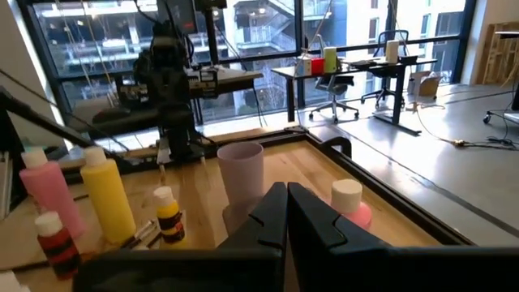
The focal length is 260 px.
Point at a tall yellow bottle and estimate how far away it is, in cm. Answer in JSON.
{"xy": [100, 171], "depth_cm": 39.3}
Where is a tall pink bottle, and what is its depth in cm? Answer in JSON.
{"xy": [42, 177], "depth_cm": 40.6}
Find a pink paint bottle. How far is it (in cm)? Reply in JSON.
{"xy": [349, 205], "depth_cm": 23.3}
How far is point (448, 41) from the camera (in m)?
4.48
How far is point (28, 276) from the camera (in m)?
0.39
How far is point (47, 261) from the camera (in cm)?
40.3
